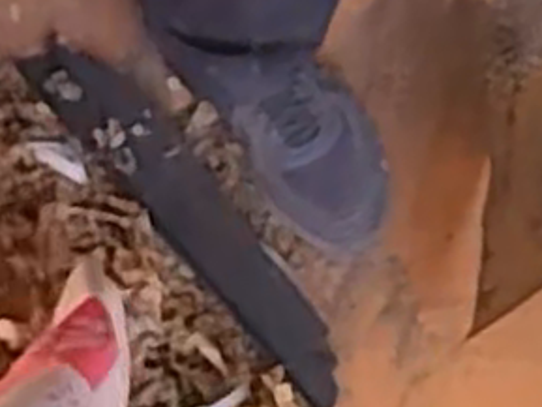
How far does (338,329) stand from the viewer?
1.102 meters

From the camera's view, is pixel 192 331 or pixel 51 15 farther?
pixel 51 15

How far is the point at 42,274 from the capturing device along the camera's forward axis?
1.084 metres

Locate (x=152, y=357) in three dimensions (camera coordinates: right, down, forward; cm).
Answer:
(-8.9, 11.6, 106.7)

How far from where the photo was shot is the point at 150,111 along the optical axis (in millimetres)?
1163

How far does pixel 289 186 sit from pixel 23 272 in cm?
21.4

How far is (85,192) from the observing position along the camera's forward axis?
1.123 m

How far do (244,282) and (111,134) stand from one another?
0.553 ft

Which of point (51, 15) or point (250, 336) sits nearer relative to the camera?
point (250, 336)

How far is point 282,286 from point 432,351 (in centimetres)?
13.0

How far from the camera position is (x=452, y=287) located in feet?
3.650

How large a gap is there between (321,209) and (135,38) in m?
0.236

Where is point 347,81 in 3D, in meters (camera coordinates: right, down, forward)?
(0.065, -0.104, 1.187)

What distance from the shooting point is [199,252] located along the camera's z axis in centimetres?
111.2

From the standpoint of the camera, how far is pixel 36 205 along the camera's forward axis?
3.658 ft

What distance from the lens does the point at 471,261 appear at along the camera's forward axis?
110.8 centimetres

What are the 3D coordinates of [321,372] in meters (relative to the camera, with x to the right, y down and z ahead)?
(0.039, 0.129, 1.072)

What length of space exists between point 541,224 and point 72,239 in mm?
361

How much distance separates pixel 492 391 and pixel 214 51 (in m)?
0.340

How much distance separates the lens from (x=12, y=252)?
3.599 ft
